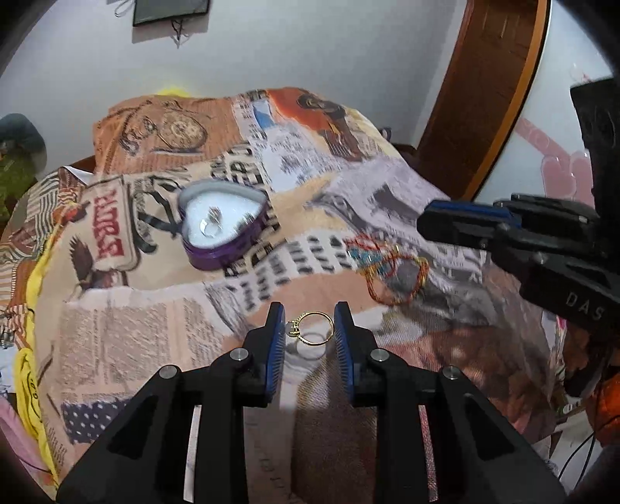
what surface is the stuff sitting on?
Newspaper-print patterned fabric
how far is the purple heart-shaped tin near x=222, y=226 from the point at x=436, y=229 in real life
7.5 inches.
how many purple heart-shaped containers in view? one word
One
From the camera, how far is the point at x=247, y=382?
2.7 inches.
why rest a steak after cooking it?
So it keeps its juices
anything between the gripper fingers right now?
Yes, a gold-coloured ring is between the fingertips.
